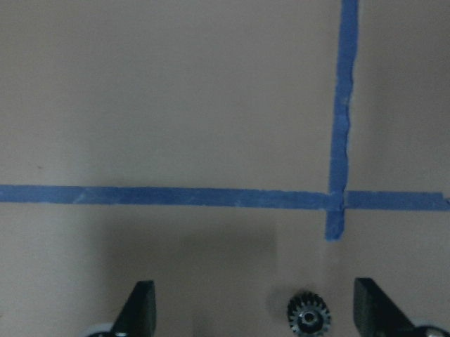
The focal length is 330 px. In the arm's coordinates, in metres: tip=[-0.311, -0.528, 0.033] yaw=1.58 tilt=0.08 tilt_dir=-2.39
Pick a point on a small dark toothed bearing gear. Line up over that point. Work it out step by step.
Small dark toothed bearing gear: at (308, 312)
Going straight down, the gripper lands at: (251, 270)
Offset right in the picture ~ 0.030 m
Offset up in the picture ~ -0.020 m
Picture right, in the arm's axes = (cos(yaw), sin(yaw)) = (cos(1.58), sin(1.58)) = (-0.009, 1.000)
Picture up, in the arm's axes = (-sin(yaw), cos(yaw)) = (-1.000, -0.009)
Move = offset right * picture right + offset up * picture up = 0.030 * (-0.009, 1.000) + (-0.020) * (-1.000, -0.009) = (0.020, 0.030) m
New position = tip + move = (-0.311, -0.528) + (0.020, 0.030) = (-0.291, -0.498) m
Length of the move = sqrt(0.020**2 + 0.030**2) = 0.036 m
Lined up before the move (within 0.02 m)? 0.036 >= 0.02, so no
